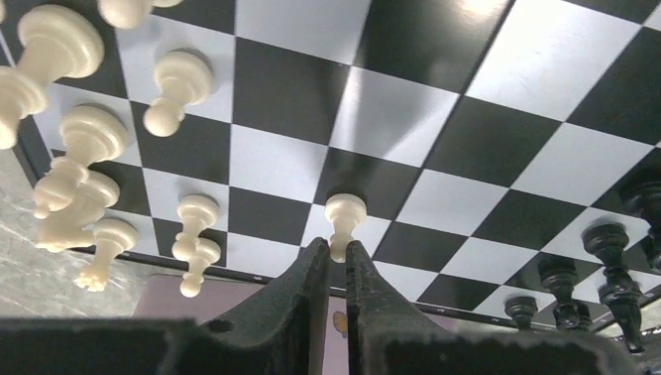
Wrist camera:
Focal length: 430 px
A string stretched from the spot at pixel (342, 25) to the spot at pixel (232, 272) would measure 144 millimetres.
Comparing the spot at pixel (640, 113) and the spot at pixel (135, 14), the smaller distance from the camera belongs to the spot at pixel (135, 14).
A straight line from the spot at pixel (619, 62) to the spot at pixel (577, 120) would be 20 millimetres long.
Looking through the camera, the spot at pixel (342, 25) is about 108 millimetres away.
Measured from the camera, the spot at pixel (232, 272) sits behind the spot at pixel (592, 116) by 94 millimetres.
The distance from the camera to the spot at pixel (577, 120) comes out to 122 millimetres.
